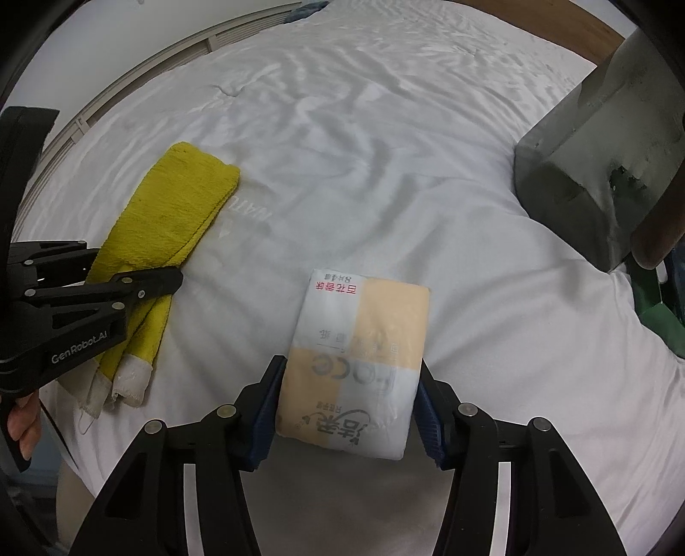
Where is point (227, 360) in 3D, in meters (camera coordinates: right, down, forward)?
(-0.061, 0.033, 0.121)

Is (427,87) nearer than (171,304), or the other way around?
(171,304)

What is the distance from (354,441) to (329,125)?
202 mm

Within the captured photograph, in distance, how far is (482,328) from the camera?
4.26 inches

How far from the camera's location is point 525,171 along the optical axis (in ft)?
0.492

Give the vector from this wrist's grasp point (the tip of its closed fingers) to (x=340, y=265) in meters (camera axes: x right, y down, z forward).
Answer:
(-0.006, -0.050, 0.004)

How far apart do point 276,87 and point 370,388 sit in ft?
0.861

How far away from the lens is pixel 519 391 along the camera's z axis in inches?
3.93

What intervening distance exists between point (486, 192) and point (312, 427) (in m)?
0.151

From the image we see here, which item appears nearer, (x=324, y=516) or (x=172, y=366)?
(x=324, y=516)

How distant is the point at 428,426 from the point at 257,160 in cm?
19.5

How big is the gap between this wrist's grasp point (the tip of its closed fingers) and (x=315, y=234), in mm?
73

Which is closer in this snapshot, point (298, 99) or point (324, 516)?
point (324, 516)

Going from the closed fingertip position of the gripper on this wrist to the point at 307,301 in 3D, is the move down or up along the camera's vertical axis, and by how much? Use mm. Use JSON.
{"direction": "up", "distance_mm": 33}

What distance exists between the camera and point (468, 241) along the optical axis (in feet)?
0.402

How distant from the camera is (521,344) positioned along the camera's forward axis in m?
0.104

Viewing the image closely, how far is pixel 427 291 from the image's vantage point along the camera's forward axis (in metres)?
0.103

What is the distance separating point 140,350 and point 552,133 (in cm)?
32.1

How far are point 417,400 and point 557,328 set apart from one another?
0.082 metres

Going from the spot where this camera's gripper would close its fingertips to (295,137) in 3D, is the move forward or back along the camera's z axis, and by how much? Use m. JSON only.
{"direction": "forward", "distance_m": 0.048}

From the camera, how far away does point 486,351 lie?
4.14 inches

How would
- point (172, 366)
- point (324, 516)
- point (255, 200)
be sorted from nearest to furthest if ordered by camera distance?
point (324, 516) → point (172, 366) → point (255, 200)

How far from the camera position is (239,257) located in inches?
5.66

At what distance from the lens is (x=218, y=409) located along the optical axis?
0.071 m

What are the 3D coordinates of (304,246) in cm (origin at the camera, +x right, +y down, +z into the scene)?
(-2.4, -2.5, 14.1)

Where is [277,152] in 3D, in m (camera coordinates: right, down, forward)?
(-0.054, -0.104, 0.174)

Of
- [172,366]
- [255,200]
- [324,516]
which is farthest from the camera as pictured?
[255,200]
